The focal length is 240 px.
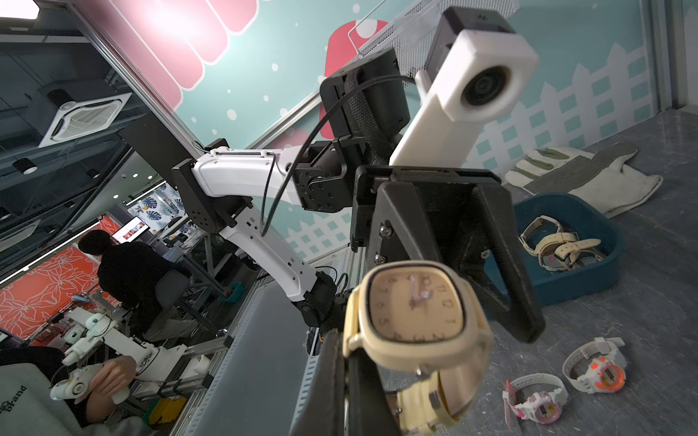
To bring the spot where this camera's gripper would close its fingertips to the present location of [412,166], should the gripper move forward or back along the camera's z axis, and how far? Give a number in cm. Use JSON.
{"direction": "forward", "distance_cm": 7.3}

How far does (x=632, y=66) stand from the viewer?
50.2 centimetres

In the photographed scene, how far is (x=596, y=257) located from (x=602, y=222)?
0.154ft

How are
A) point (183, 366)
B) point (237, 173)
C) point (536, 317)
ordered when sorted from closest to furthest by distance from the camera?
point (536, 317) → point (237, 173) → point (183, 366)

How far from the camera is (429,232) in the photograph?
4.91 inches

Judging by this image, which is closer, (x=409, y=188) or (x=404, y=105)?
(x=409, y=188)

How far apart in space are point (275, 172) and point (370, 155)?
13.1cm

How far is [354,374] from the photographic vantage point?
0.234 ft

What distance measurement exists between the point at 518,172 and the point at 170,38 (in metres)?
0.92

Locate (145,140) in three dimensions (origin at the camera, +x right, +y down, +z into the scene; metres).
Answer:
(-0.628, -0.208, 0.772)

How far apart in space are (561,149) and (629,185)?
0.570 feet

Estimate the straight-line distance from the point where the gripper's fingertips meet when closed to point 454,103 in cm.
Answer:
11.7

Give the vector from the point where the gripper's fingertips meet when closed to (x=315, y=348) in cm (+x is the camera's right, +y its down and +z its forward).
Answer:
(-6.8, 25.1, 47.6)

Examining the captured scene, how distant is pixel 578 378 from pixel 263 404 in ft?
1.85

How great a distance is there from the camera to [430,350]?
0.06 meters

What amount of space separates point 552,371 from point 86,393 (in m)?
1.13

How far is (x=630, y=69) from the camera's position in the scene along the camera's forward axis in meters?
0.51

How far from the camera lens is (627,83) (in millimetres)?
516

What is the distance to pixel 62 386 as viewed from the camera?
674 mm

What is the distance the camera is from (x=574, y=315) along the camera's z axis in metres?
0.34

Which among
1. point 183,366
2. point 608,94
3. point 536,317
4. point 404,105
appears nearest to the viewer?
point 536,317

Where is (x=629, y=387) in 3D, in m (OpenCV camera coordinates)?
(0.307, 0.178, 0.262)

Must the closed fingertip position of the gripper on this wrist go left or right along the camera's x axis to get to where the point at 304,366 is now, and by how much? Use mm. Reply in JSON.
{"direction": "left", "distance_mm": 90}

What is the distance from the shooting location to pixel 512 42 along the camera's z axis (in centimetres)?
11.0

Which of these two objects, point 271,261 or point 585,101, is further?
point 585,101

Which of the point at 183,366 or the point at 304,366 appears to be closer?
the point at 304,366

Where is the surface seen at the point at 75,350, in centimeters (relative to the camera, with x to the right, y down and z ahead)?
(-80.6, 39.2, 73.2)
